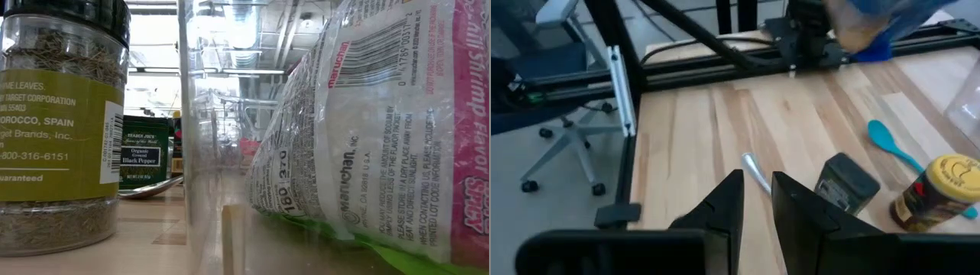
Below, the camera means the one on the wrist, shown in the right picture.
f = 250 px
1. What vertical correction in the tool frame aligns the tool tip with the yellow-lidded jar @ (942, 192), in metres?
0.077 m down
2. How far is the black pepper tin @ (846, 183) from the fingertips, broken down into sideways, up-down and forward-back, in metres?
0.109 m right, then 0.084 m down, then 0.139 m forward
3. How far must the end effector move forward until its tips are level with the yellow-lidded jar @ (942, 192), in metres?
approximately 0.110 m
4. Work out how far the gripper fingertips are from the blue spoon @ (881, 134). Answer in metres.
approximately 0.361 m
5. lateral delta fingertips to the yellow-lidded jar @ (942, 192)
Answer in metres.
0.189 m right
